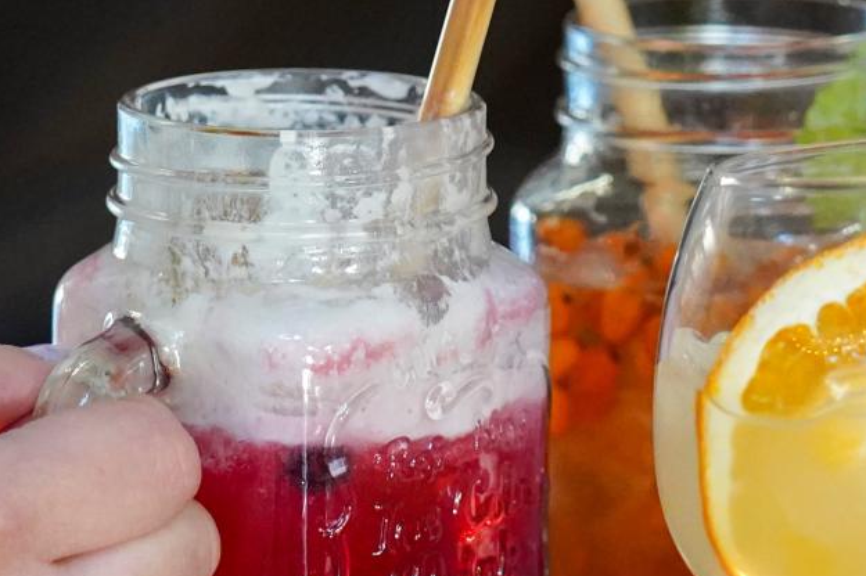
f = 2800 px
How far does the camera sit from the surface at <800, 227>? No need to be exact. 0.45 m
Please give distance of the surface at <800, 227> from the white foam layer at <330, 349>. No need to be exact. 0.08 m
camera to the white foam layer at <330, 349> distance pls
No need to be exact. 0.46 m
Depth of the surface at <207, 414> from the viewer? No need to be exact. 0.46 m
How far from the camera would you say the surface at <121, 299> is? No need to be exact. 0.48 m
What is the direct line distance between the surface at <121, 299> and the surface at <399, 370>? No need to be exact. 0.05 m
Depth reading at the surface at <399, 370>? No need to be exact. 0.47 m
